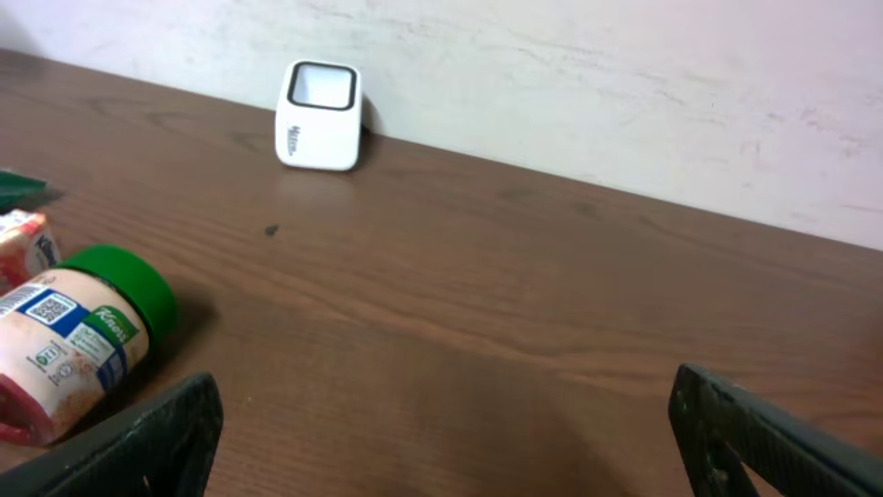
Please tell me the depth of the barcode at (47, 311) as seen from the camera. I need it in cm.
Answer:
20.3
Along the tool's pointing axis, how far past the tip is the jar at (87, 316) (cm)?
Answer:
10.6
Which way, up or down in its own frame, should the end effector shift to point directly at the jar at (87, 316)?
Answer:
down
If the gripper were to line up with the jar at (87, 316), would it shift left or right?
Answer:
left
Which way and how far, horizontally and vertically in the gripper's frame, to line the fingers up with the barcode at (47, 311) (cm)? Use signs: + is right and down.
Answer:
(-17.9, 4.0)
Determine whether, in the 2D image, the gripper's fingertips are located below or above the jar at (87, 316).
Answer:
below
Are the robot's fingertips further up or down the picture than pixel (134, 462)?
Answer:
up
